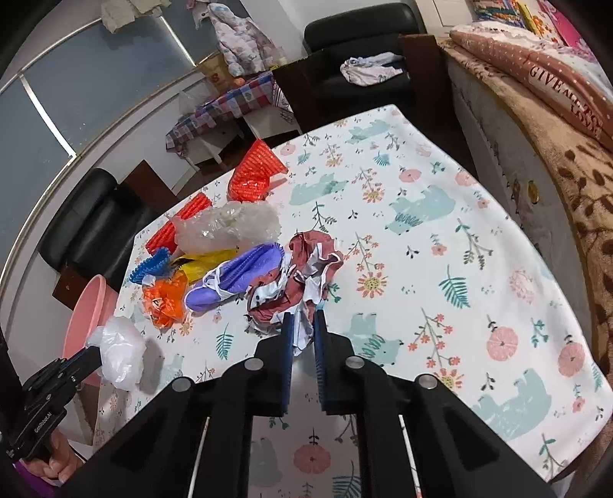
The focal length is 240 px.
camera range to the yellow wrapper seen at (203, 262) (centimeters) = 22.0
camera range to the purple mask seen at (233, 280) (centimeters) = 18.5
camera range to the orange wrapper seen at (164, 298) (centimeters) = 20.0
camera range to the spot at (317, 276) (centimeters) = 13.7
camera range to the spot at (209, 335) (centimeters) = 18.8
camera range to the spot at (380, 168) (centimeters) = 22.1
